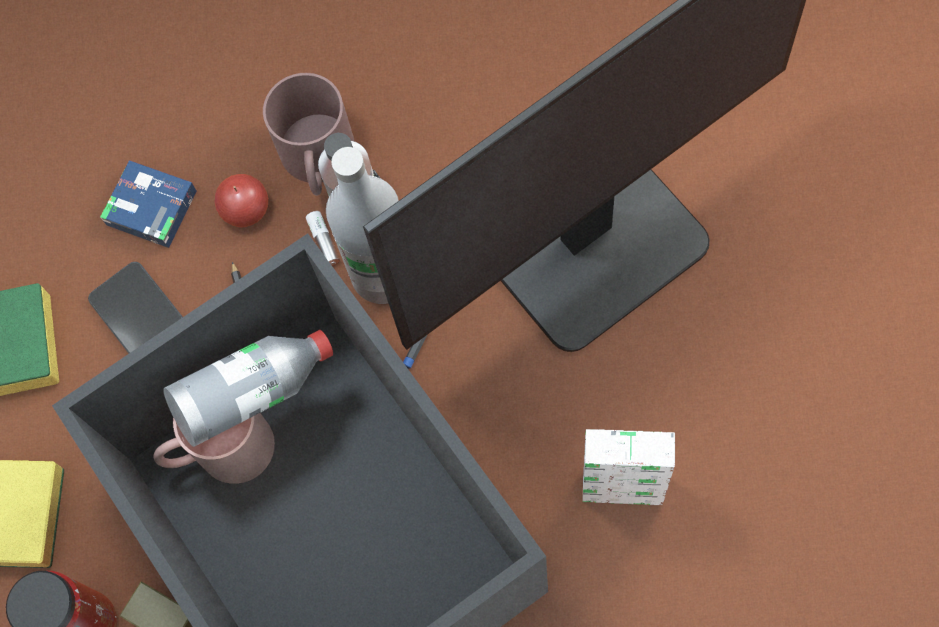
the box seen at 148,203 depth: 5.6 ft
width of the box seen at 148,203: 0.3 ft
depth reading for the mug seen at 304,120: 5.7 ft
